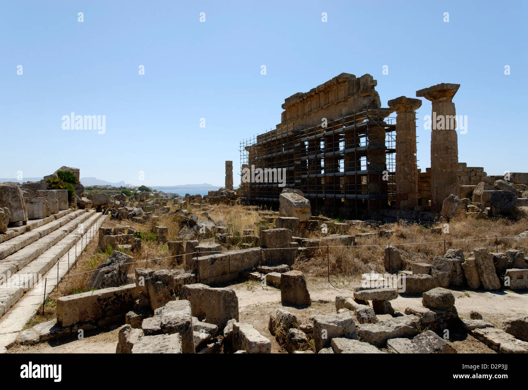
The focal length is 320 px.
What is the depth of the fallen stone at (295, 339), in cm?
390.0
